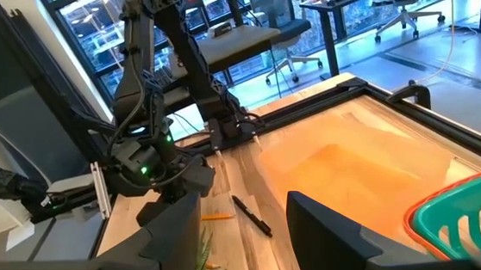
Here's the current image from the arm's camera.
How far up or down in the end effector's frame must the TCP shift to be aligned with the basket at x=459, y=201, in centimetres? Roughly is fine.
10 centimetres down.
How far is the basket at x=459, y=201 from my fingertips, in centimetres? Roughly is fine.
About 33 centimetres.
